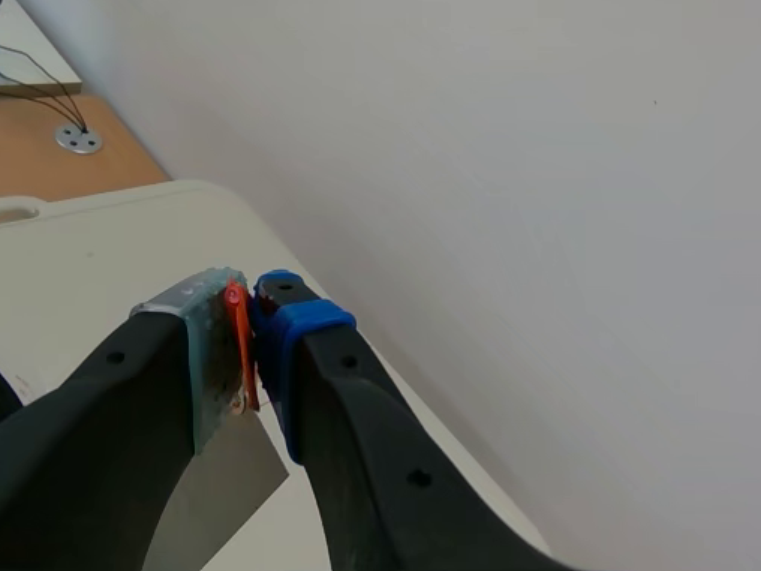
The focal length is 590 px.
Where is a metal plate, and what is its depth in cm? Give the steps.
Pixel: (83, 143)
Edge pixels: (56, 134), (101, 145)
Size in pixels = √((101 − 56)² + (145 − 134)²) = 46 px
True size ≈ 7.2 cm
Depth = focal length × true size ÷ size in pixels = 590 × 7.2 ÷ 46 = 92.3 cm
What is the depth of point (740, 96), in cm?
45.2
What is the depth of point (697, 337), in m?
0.518
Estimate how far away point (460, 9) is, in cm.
58.3
